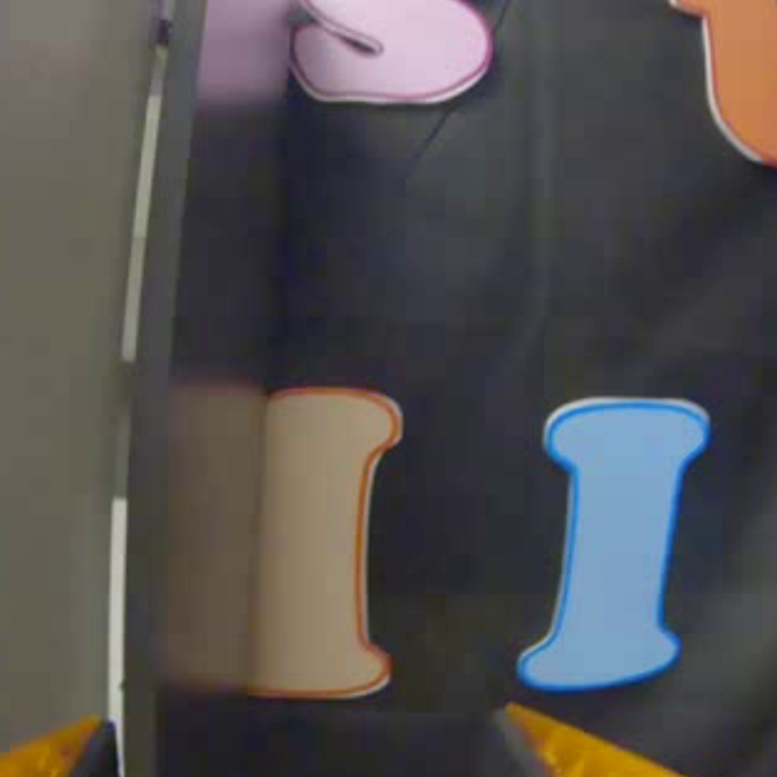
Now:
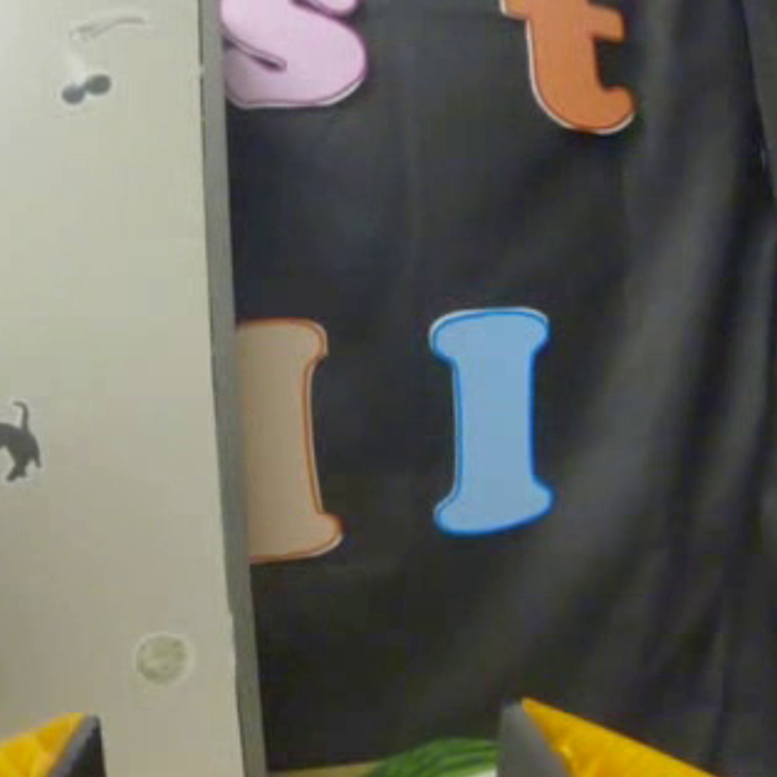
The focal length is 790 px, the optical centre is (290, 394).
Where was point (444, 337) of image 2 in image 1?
[565, 432]
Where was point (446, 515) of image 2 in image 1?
[536, 665]
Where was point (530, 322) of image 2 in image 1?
[685, 421]
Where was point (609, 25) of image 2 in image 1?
out of view
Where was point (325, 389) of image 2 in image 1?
[393, 487]
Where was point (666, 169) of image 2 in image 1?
out of view
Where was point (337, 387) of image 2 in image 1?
[413, 486]
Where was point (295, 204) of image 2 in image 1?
[383, 234]
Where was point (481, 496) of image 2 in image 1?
[586, 642]
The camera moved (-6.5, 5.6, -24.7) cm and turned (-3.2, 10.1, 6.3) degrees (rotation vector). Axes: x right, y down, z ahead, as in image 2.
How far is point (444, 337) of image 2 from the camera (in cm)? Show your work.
Match in image 1: (565, 432)
Lens distortion: too large to triangulate
Estimated depth ≈ 94.9 cm
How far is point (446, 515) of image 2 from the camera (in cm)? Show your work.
Match in image 1: (536, 665)
Lens distortion: too large to triangulate
Estimated depth ≈ 96.2 cm
